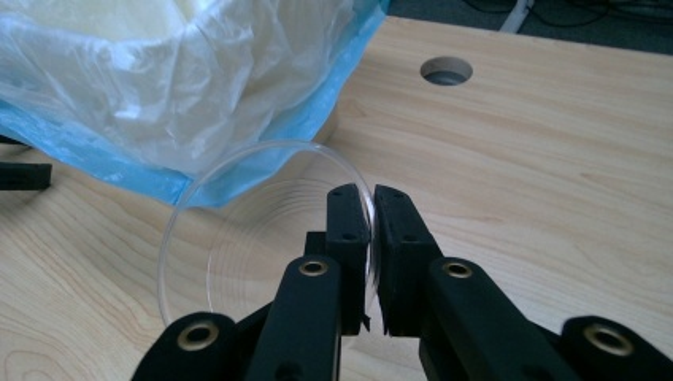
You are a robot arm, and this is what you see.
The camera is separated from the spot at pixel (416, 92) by 0.323 m.
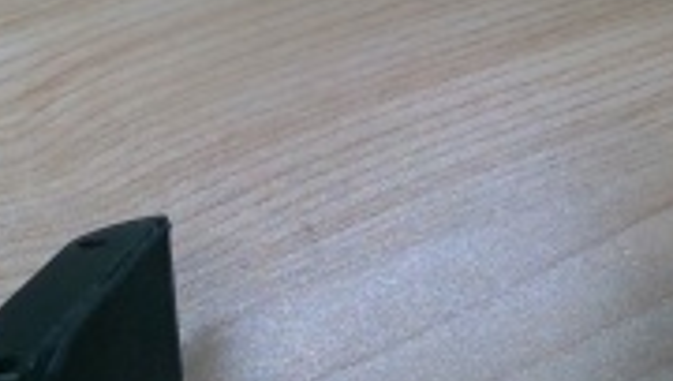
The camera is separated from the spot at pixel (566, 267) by 0.116 m.
